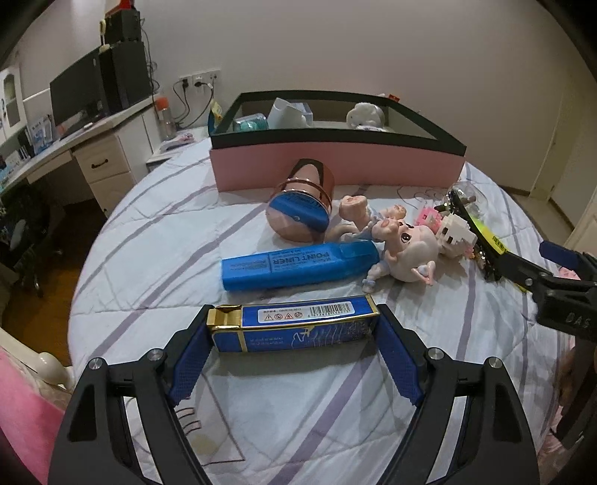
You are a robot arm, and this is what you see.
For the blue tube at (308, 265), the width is 2.4 cm.
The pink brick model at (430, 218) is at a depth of 14.5 cm.
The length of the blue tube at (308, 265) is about 9.9 cm.
